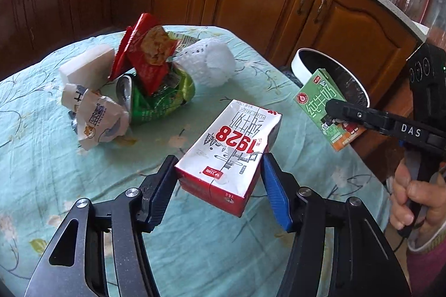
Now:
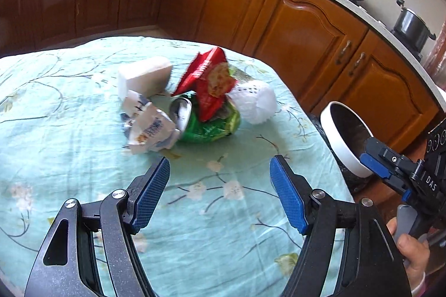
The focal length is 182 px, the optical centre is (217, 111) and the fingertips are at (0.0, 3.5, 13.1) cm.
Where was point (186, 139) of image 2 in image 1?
[136, 120]
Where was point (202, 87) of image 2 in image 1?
[138, 59]
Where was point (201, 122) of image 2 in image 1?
[148, 96]
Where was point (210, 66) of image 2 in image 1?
[138, 34]
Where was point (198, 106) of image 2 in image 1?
[141, 80]
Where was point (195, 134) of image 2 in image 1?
[143, 110]
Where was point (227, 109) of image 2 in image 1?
[176, 76]
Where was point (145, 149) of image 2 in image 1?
[96, 142]
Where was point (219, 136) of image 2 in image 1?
[173, 107]
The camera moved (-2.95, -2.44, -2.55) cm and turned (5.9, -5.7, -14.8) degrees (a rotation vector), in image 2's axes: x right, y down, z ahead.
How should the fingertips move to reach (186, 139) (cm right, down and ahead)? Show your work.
In image 1: (136, 120)
Lens distortion: too large to triangulate
Depth by eye ~ 19.7 cm
Right of the camera ~ -3.5 cm
Down from the camera ~ 3.1 cm
From the fingertips = (right, down, depth) - fingertips = (-3.5, 3.1, 19.7) - (0.0, 3.5, 13.1) = (-3.5, -0.4, 6.6) cm
Between the fingers? no
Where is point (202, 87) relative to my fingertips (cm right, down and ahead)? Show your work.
In image 1: (138, 59)
Lens distortion: too large to triangulate
Depth by eye ~ 20.0 cm
Right of the camera = (x - centre x) * depth / focal length = (202 - 217) * 20.0 / 182 = -1.6 cm
Down from the camera = (y - centre y) * depth / focal length = (87 - 111) * 20.0 / 182 = -2.6 cm
From the fingertips = (right, down, depth) - fingertips = (-1.6, -2.6, 20.0) - (0.0, 3.5, 13.1) = (-1.6, -6.1, 6.9) cm
Between the fingers? no
